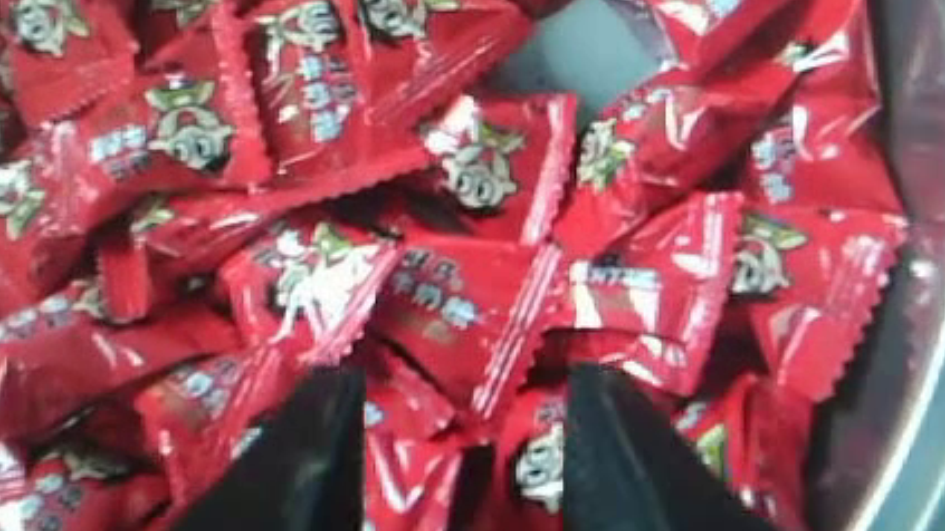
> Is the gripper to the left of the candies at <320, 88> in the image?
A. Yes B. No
B. No
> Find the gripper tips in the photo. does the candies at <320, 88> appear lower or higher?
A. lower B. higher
B. higher
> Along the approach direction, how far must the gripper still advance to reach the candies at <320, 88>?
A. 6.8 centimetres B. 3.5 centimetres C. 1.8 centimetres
A. 6.8 centimetres
